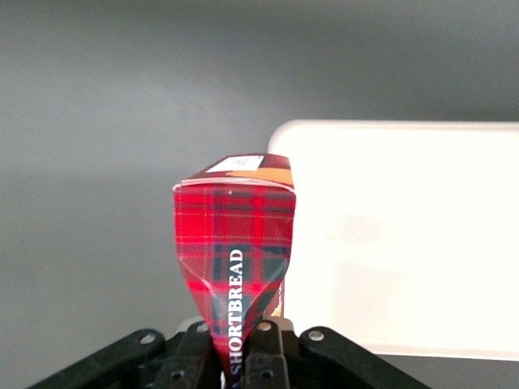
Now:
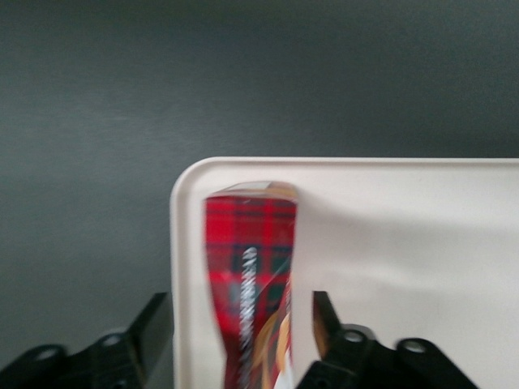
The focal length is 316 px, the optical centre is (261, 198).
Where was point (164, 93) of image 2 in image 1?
[265, 80]
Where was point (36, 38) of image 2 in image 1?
[179, 44]
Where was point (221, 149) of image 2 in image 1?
[303, 118]
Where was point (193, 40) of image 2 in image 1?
[285, 44]
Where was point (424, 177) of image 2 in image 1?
[441, 137]
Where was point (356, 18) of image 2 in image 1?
[398, 27]
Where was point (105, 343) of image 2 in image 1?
on the gripper
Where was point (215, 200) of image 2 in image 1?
moved
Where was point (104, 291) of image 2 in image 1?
hidden
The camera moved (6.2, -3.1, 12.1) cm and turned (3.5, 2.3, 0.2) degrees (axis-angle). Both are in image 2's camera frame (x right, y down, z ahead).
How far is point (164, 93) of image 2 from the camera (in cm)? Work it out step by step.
Match in image 1: (265, 80)
Lens distortion: small
Corrected for the turn = (265, 80) rotated by (-3.5, -2.3, -0.2) degrees = (252, 102)
Shift in x = 252 - 164 = 88 px
Pixels from centre = 252 - 261 = -9 px
Depth = (focal length × move right - pixels from centre × move ahead) / shift = (316 × 6.2 - (-9) × 12.1) / 88 = (1959.2 - (-108.9)) / 88 = 2068.1 / 88 = 23.5 cm
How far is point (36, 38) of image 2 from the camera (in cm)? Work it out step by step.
Match in image 1: (179, 44)
Lens distortion: small
Corrected for the turn = (179, 44) rotated by (-3.5, -2.3, -0.2) degrees = (167, 66)
Shift in x = 167 - 36 = 131 px
Pixels from centre = 167 - 261 = -94 px
Depth = (focal length × move right - pixels from centre × move ahead) / shift = (316 × 6.2 - (-94) × 12.1) / 131 = (1959.2 - (-1137.4)) / 131 = 3096.6 / 131 = 23.6 cm
